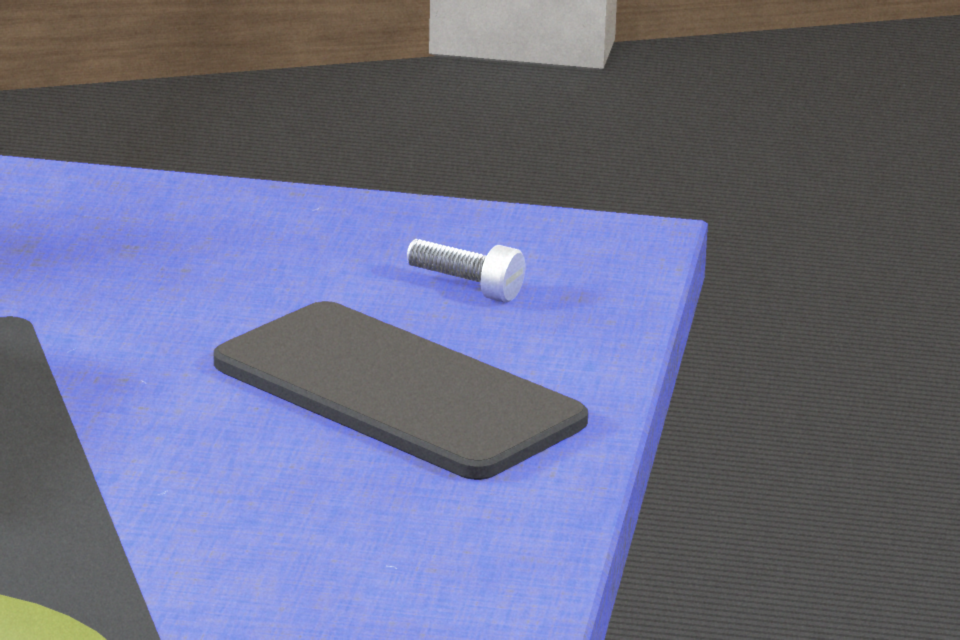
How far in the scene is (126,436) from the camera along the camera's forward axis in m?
1.346

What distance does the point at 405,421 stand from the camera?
134.6 cm

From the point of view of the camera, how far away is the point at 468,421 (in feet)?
4.420

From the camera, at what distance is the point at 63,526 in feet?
4.200

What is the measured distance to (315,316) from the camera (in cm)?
142.8

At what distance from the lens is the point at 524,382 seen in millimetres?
1379

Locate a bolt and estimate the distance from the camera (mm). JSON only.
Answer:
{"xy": [485, 270], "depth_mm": 1454}

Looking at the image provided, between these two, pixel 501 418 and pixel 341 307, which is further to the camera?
pixel 341 307

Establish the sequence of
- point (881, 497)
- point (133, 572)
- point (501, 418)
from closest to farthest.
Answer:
point (133, 572), point (501, 418), point (881, 497)

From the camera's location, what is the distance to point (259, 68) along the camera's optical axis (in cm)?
408.9

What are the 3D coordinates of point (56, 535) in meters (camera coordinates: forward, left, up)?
(1.274, 0.154, -0.078)

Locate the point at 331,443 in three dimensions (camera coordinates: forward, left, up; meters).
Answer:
(1.345, 0.057, -0.047)

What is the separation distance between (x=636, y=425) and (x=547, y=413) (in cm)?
3.7

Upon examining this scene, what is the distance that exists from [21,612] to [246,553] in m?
0.102

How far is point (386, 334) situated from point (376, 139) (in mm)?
2504

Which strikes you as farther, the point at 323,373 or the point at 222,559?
the point at 323,373

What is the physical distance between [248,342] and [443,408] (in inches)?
3.76

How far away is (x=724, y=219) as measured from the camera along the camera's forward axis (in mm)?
3733
